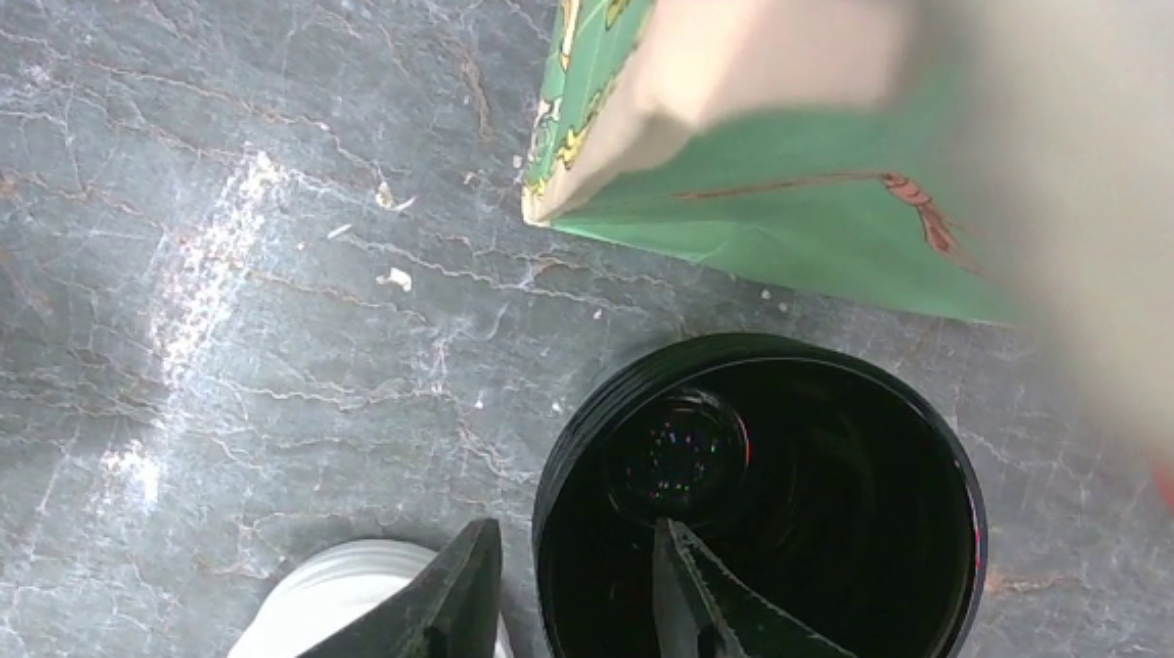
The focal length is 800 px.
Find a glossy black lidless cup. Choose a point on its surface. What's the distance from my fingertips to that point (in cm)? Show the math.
Where the fingertips would meet: pixel (577, 536), depth: about 14.9 cm
Glossy black lidless cup: pixel (810, 468), depth: about 20.3 cm
Ahead = object depth - fingertip depth = 20.3 - 14.9 = 5.4 cm
Right of the fingertips: about 5.9 cm
Down from the fingertips: about -1.0 cm
Distance = sqrt(ahead^2 + right^2 + down^2) = sqrt(5.4^2 + 5.9^2 + (-1.0)^2) = 8.1 cm
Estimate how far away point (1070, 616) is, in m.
0.30
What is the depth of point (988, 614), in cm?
29.4
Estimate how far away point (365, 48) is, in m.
0.24
